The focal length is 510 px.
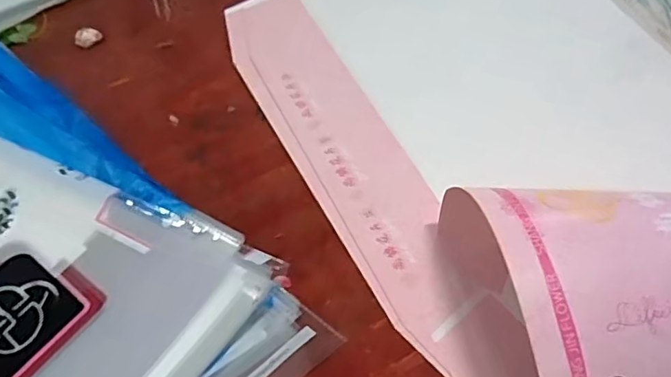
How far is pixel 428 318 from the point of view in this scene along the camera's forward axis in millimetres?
493

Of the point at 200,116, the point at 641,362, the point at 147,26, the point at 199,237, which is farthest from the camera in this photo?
the point at 147,26

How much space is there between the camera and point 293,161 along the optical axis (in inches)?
24.22

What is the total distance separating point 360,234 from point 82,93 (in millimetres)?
419

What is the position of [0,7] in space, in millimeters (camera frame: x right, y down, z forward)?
(-453, -252, 825)

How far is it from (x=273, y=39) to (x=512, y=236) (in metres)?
0.449

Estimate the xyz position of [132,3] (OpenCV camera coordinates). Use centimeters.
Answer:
(-27.7, -26.2, 80.0)

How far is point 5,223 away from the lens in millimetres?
617

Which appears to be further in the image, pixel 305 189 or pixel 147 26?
pixel 147 26

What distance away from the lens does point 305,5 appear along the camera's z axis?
0.719 meters

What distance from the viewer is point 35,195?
620 millimetres

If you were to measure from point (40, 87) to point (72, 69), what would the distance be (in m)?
0.043

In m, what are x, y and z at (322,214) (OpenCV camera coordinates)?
(-0.010, 0.029, 0.574)

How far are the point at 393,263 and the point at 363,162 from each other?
0.127 metres

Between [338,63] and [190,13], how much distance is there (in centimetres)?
24.5

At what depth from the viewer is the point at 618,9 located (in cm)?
61.9

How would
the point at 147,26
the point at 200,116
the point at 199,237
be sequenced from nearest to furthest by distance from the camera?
the point at 199,237, the point at 200,116, the point at 147,26

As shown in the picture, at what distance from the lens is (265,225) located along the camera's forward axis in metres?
0.583

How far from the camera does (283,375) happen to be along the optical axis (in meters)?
0.500

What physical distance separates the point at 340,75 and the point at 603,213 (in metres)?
0.378

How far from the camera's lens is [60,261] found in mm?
580

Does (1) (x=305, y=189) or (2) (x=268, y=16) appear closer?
(1) (x=305, y=189)

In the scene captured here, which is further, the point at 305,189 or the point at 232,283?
the point at 305,189
